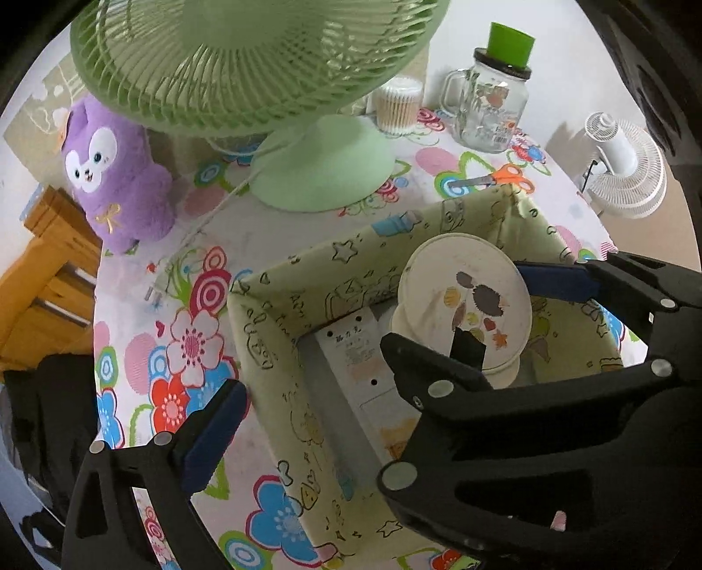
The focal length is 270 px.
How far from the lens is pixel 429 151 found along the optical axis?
0.951 ft

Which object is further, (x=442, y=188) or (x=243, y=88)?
(x=442, y=188)

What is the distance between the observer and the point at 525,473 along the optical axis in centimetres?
3.4

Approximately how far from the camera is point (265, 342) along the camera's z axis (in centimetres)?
13.2

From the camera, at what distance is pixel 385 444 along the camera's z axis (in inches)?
6.16

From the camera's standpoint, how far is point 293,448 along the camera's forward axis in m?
0.11

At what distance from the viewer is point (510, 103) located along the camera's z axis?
0.682 feet

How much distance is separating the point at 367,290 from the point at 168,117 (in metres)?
0.18

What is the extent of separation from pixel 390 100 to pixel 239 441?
0.39 metres

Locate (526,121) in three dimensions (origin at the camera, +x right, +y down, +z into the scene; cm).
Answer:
(39.4, -42.0, 40.8)

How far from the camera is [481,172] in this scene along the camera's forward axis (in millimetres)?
277

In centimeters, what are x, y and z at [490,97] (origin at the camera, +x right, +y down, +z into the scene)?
(15.8, -24.2, 21.1)

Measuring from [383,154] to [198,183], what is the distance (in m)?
0.24

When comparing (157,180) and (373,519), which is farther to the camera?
(157,180)

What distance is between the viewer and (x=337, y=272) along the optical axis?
0.464 feet

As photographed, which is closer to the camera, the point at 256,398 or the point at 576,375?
the point at 256,398

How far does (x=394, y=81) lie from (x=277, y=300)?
309 millimetres

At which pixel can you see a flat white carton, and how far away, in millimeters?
[356, 351], 181 millimeters
